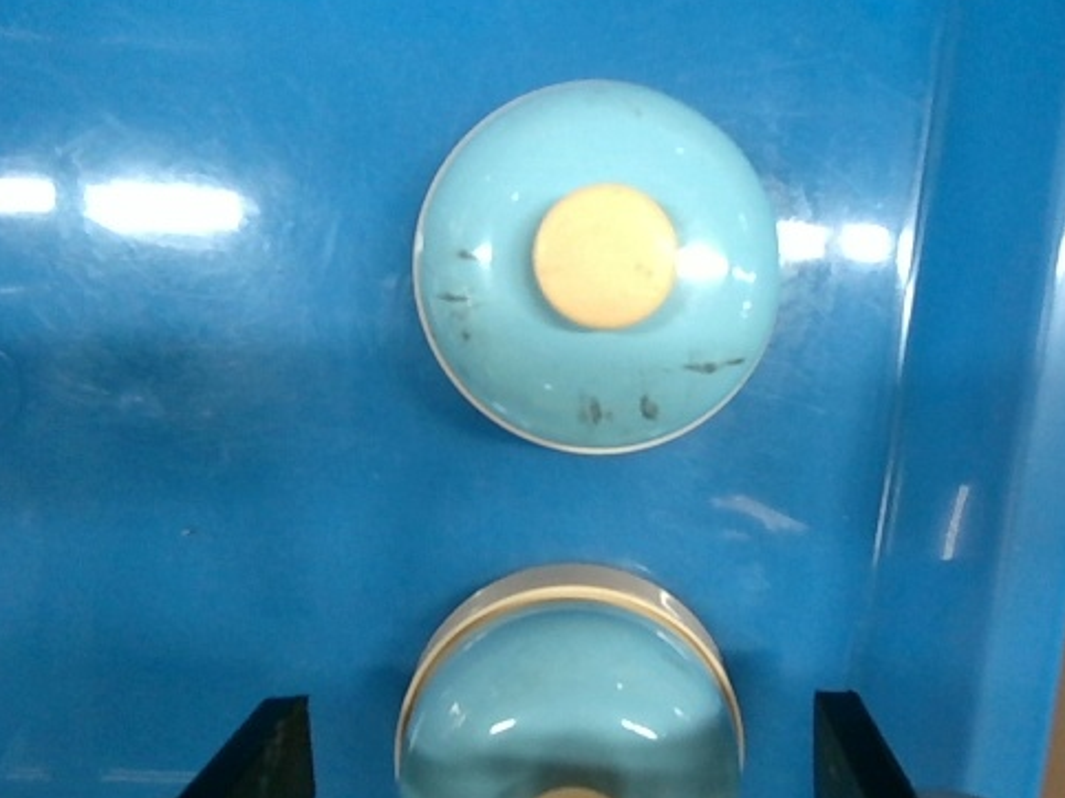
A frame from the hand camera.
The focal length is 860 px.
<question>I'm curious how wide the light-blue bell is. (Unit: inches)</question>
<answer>2.2 inches</answer>
